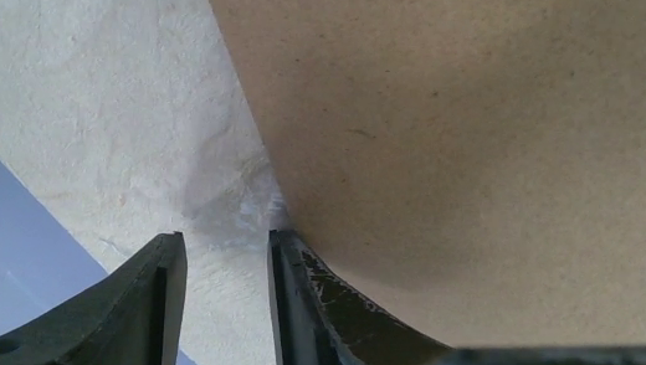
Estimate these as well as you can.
Check whether the distance from the camera to point column 208, row 37 is below 80 millimetres. Format: JSON
=> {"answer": false}
Point column 467, row 329 — depth in millimeters? Format: JSON
=> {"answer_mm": 160}
Next: depth of point column 213, row 124 minus depth of point column 481, row 27. [millimeters] Format: JSON
=> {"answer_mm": 29}
Tell me which of point column 610, row 286 and point column 555, row 14 is more distant from the lens. Format: JSON
=> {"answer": "point column 610, row 286"}
Give me the range from the camera to point column 342, row 72. [millimeters] Format: JSON
=> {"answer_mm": 112}
Can you estimate how far point column 208, row 37 is from point column 213, row 124 in millimeters? Format: JSON
=> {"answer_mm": 24}
